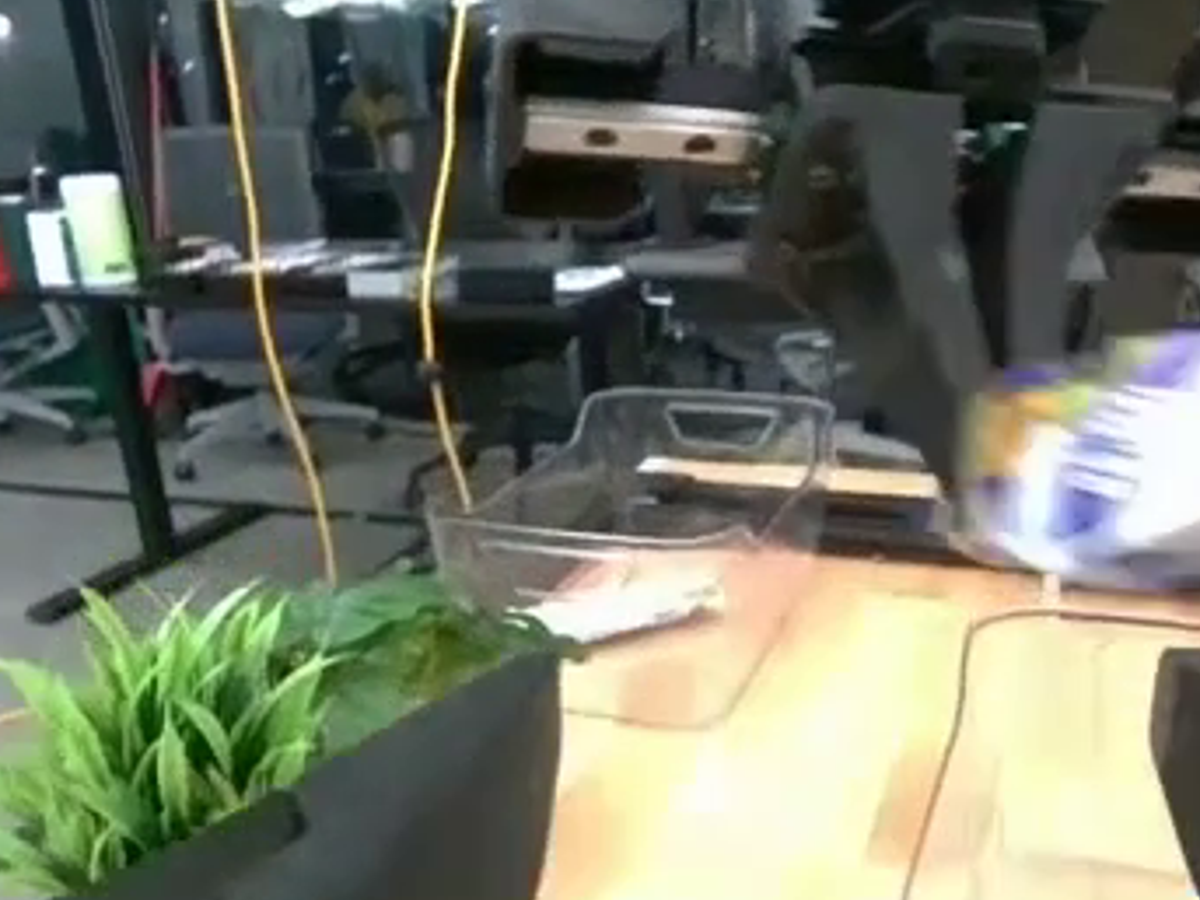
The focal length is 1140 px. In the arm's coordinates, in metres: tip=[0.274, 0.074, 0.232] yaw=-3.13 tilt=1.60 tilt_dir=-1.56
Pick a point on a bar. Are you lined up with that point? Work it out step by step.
Bar: at (1180, 439)
Where the gripper would land, going straight down: below the image
Gap right in the image: about 0.037 m
Gap up in the image: about 0.020 m
Image right, in the arm's axes = (cos(yaw), sin(yaw)) = (cos(-3.13), sin(-3.13)) = (-1.000, -0.012)
Image up, in the arm's axes = (-sin(yaw), cos(yaw)) = (0.012, -1.000)
Move = gap right * image right + gap up * image up = 0.037 * (-1.000, -0.012) + 0.020 * (0.012, -1.000) = (-0.037, -0.020) m
Goal = tip + move = (0.274, 0.074) + (-0.037, -0.020) = (0.237, 0.054) m
Length of the move = sqrt((-0.037)^2 + (-0.020)^2) = 0.042 m
Lined up (within 0.02 m)? 0.042 >= 0.02, so no
